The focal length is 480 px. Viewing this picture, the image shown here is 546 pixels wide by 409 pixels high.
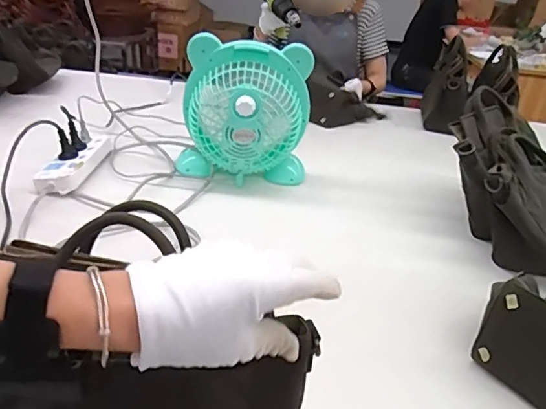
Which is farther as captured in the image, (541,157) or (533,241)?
(541,157)

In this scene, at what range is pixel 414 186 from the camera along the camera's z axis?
3.229ft

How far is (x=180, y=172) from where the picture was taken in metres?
0.93

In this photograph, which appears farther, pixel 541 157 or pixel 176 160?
pixel 176 160

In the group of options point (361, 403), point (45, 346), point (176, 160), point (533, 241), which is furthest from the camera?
point (176, 160)

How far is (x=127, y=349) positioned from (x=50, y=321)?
0.05m

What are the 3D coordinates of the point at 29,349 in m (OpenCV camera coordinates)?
(-0.143, 0.085, 0.284)

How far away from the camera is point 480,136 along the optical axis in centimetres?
82.5

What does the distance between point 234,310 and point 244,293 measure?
1.3 cm

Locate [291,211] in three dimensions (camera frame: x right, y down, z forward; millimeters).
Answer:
(32, 12, 840)

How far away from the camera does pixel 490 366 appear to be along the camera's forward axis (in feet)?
1.79

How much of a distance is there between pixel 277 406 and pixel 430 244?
50.0cm

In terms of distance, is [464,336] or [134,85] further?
[134,85]

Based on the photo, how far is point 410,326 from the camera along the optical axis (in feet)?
2.03

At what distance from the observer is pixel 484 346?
54.1 centimetres

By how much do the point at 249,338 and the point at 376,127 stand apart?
1.09 metres

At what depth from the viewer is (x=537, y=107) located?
2543mm

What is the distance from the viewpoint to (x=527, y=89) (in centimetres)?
248.7

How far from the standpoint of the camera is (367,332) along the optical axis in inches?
22.86

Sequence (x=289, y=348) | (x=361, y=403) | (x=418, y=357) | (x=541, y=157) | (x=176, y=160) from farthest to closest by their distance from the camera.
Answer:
(x=176, y=160), (x=541, y=157), (x=418, y=357), (x=361, y=403), (x=289, y=348)

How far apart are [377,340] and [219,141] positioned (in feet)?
1.45

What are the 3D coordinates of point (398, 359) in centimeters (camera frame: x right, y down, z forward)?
(14.6, 18.0, 56.3)

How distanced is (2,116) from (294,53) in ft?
2.34
